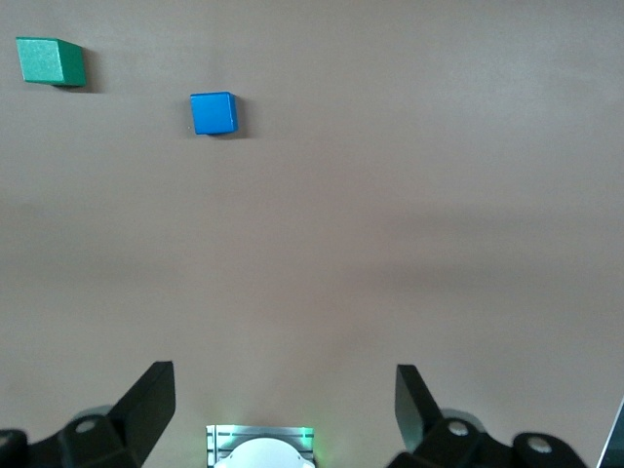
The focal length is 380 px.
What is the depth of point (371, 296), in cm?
61.6
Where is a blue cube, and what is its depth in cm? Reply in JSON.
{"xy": [213, 109], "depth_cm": 48.0}
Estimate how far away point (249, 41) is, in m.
0.501
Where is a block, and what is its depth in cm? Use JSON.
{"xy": [51, 60], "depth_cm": 45.4}
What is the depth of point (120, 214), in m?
0.561
